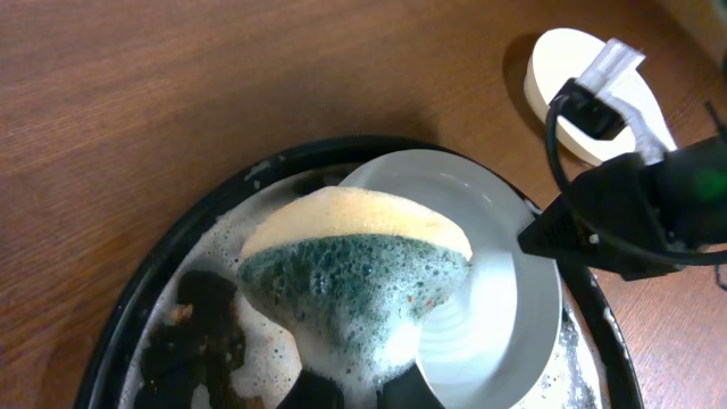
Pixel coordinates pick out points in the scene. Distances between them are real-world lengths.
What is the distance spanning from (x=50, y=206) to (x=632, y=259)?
33.6 cm

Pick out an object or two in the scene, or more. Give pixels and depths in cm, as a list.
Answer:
- soapy yellow-green sponge (353,273): 7.9 cm

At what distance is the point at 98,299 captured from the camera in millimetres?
208

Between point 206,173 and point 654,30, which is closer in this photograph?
point 206,173

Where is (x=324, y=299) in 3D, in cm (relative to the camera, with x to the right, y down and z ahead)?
(-0.9, 2.0, 7.9)

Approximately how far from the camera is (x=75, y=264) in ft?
0.691

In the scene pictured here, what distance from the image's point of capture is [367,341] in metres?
0.075

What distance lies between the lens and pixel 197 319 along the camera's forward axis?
0.217 m

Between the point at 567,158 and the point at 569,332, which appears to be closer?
the point at 569,332

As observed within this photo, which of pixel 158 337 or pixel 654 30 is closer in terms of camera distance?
pixel 158 337

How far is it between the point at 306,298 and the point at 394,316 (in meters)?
0.020

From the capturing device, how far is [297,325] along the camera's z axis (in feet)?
0.266

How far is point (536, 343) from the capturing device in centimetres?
26.5

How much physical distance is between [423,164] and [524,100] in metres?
0.198

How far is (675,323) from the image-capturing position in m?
0.349

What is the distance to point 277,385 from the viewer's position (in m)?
0.218

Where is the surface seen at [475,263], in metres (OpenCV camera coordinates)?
(0.086, 0.045, 0.287)

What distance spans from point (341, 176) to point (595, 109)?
0.173 m
